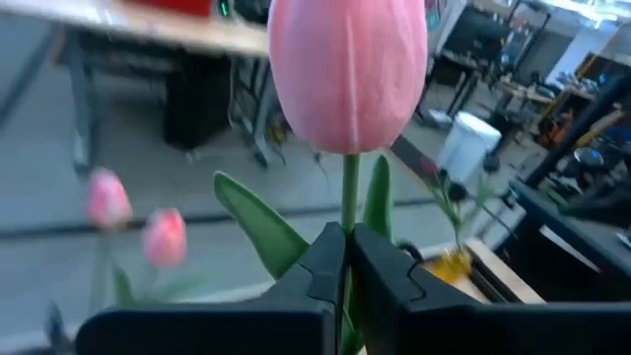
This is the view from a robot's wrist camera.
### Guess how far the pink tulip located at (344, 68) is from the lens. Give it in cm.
8.1cm

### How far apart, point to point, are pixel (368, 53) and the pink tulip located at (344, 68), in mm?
7mm

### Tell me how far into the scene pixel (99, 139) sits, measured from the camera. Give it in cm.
211.0cm

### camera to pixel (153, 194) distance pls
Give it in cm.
186.8cm

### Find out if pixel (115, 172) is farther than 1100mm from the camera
Yes

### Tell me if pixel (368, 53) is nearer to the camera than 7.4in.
Yes

